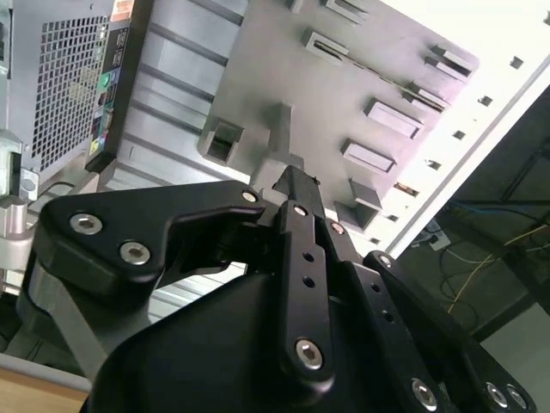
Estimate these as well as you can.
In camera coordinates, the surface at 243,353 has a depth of 6.7 centimetres.
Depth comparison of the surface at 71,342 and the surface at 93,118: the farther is the surface at 93,118.
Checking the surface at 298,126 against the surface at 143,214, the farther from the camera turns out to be the surface at 298,126.
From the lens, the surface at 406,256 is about 149.1 centimetres away.
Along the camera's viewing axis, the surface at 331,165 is 37.6 centimetres out.
